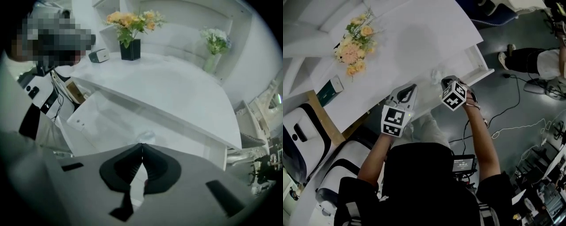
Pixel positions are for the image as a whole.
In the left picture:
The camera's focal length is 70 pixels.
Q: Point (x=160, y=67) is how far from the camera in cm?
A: 28.0
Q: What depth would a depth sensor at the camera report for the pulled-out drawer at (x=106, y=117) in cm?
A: 27.1
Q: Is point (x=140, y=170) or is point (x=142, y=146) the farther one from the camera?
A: point (x=140, y=170)
